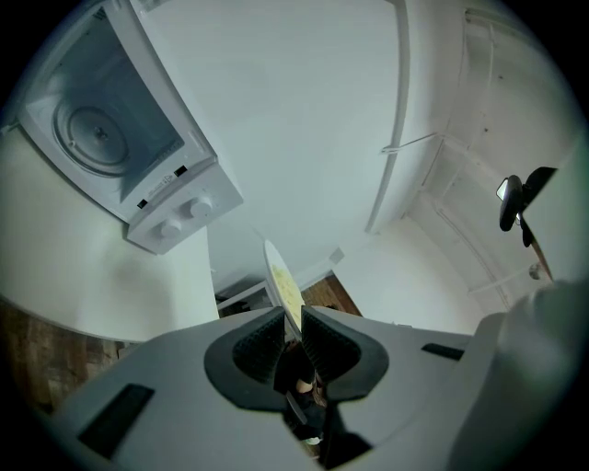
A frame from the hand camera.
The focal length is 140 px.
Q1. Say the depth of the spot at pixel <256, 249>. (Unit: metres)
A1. I'd say 1.13 m.

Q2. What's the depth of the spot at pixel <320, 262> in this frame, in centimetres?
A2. 206 cm, roughly.

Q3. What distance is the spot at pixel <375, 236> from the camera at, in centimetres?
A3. Its depth is about 212 cm.

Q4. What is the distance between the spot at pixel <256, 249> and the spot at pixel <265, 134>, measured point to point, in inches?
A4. About 33 in apart.

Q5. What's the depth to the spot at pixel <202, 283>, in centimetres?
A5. Its depth is about 39 cm.

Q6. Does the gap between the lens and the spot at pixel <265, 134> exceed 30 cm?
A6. Yep.

